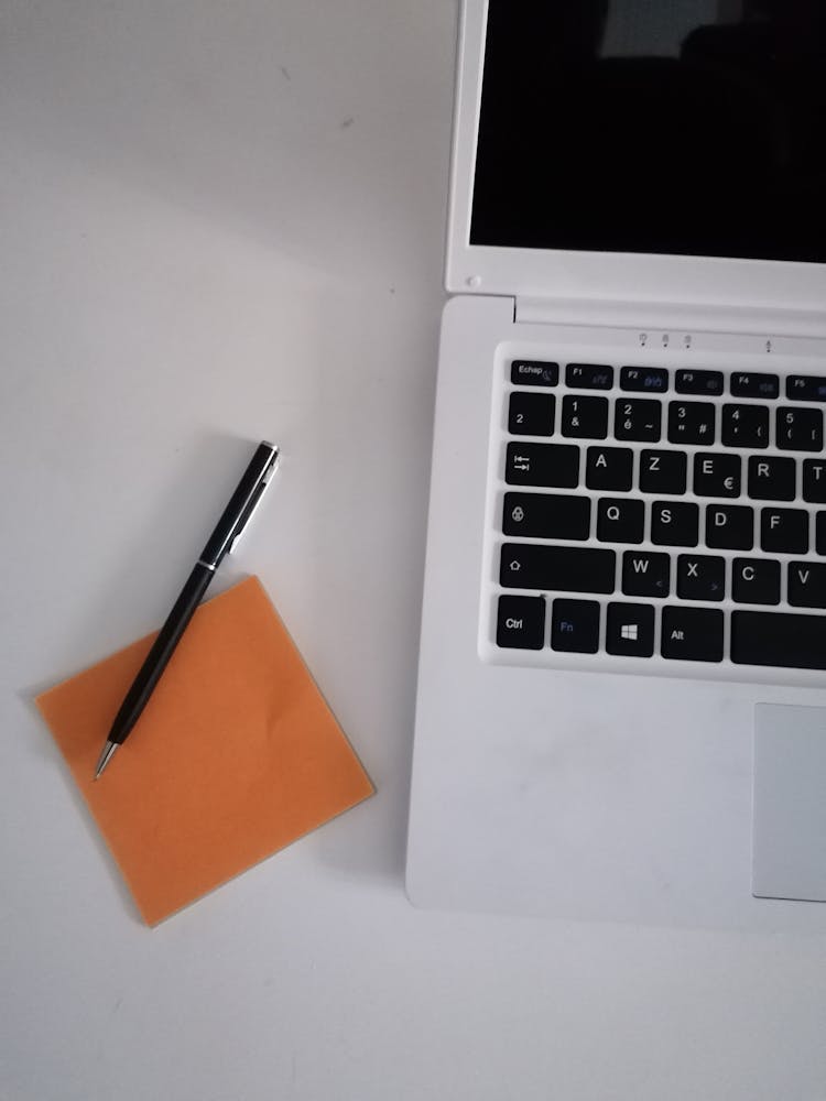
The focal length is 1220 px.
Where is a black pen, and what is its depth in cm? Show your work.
Pixel: (191, 595)
Opposite edges: (95, 776), (273, 446)
Apparent size = √((273 − 95)² + (776 − 446)²) = 375 px
True size ≈ 13.3 cm
Depth = focal length × true size / apparent size = 1220 × 13.3 / 375 = 43.3 cm
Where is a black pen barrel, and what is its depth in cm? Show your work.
Pixel: (160, 652)
Opposite edges: (113, 740), (206, 566)
Apparent size = √((206 − 113)² + (740 − 566)²) = 197 px
True size ≈ 7.0 cm
Depth = focal length × true size / apparent size = 1220 × 7.0 / 197 = 43.4 cm
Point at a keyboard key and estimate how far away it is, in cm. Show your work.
Pixel: (557, 568)
Opposite edges: (500, 565), (615, 571)
Apparent size = √((615 − 500)² + (571 − 565)²) = 115 px
True size ≈ 3.8 cm
Depth = focal length × true size / apparent size = 1220 × 3.8 / 115 = 40.3 cm
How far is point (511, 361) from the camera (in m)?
0.42
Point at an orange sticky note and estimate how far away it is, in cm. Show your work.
Pixel: (208, 752)
Opposite edges: (119, 864), (294, 646)
Apparent size = √((294 − 119)² + (864 − 646)²) = 280 px
True size ≈ 9.9 cm
Depth = focal length × true size / apparent size = 1220 × 9.9 / 280 = 43.1 cm
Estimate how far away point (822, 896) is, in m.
0.40
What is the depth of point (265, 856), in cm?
42.5
